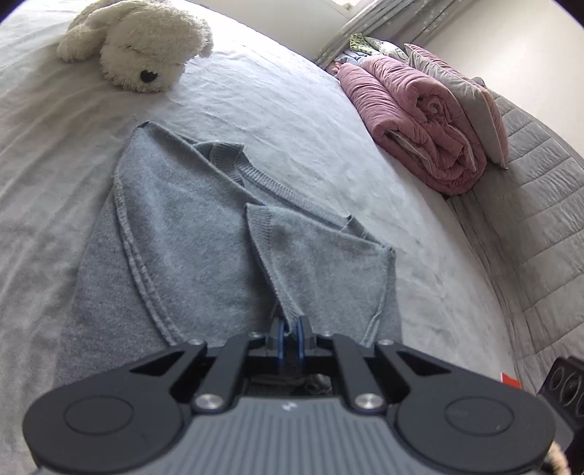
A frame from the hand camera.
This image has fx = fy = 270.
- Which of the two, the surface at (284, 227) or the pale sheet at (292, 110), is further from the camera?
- The pale sheet at (292, 110)
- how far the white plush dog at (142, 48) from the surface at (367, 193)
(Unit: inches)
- 16 inches
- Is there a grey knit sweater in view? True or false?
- True
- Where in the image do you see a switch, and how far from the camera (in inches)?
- I'd need a view that shows the switch, and this one doesn't.
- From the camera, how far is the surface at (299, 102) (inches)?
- 21 inches
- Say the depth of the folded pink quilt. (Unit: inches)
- 29 inches
